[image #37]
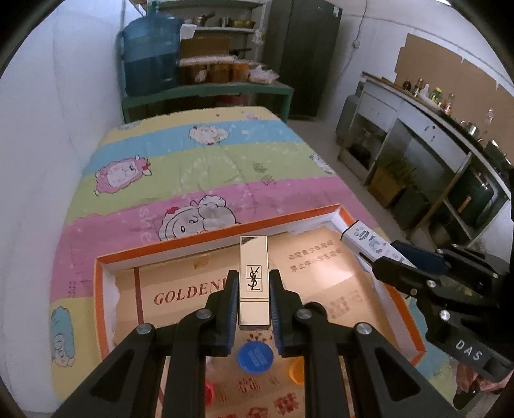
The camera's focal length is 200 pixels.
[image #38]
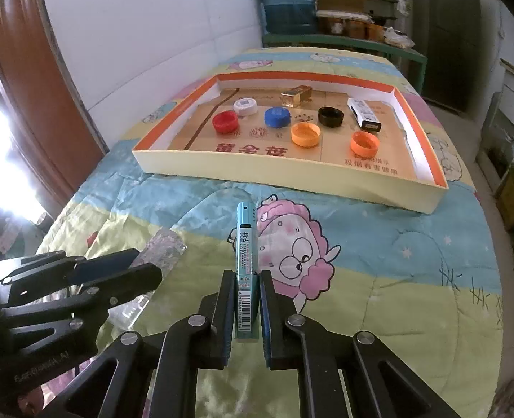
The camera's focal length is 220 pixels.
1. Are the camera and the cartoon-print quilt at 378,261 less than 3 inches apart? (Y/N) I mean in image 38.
N
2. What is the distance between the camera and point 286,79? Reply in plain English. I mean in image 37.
The depth is 59.8 inches.
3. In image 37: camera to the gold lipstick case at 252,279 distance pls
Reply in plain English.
The gold lipstick case at 252,279 sits about 4.5 inches away.
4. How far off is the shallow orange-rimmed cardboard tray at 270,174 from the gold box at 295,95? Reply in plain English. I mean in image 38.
My estimate is 5.9 inches.
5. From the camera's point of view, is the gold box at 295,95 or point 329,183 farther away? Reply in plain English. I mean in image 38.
The gold box at 295,95 is further.
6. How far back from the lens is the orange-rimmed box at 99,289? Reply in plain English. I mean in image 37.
About 5.5 inches.
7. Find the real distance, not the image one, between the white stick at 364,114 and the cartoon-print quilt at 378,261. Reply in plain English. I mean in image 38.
That's roughly 7.1 inches.
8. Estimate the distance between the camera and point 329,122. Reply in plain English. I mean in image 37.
The camera is 76.0 inches from point 329,122.
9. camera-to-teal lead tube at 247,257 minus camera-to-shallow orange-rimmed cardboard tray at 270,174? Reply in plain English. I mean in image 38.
About -2.4 inches.
